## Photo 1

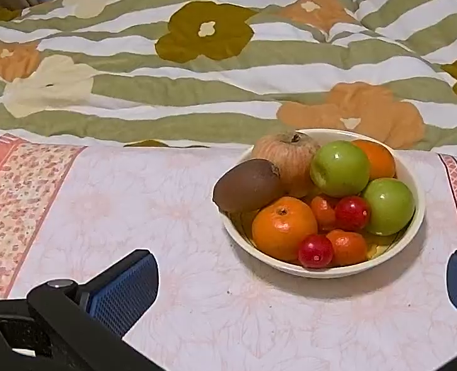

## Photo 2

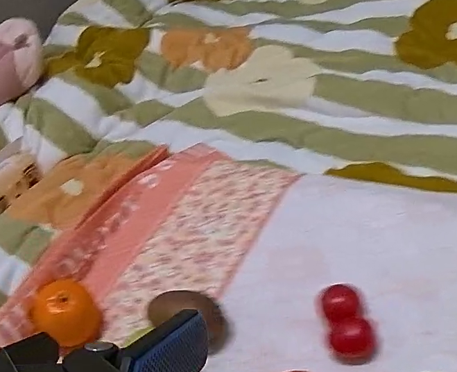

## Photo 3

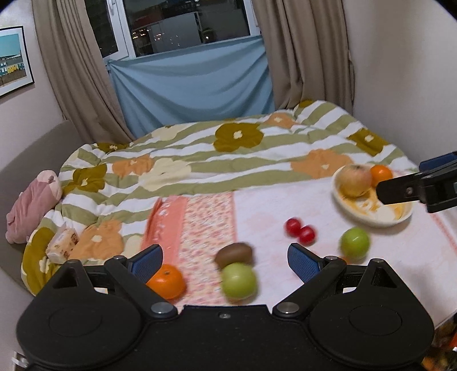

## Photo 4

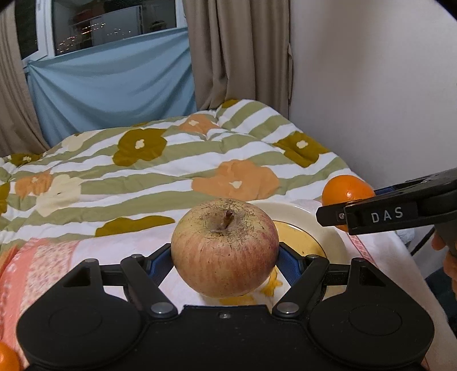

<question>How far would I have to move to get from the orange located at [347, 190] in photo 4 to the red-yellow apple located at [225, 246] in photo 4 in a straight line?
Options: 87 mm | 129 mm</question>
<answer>129 mm</answer>
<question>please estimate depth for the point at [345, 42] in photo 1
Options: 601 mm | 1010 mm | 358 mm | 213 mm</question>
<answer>1010 mm</answer>
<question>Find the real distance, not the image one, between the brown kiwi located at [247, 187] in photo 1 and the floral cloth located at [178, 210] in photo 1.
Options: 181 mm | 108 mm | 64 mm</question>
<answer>108 mm</answer>
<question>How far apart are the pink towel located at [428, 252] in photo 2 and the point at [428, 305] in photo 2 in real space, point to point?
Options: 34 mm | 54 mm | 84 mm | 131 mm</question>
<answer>54 mm</answer>
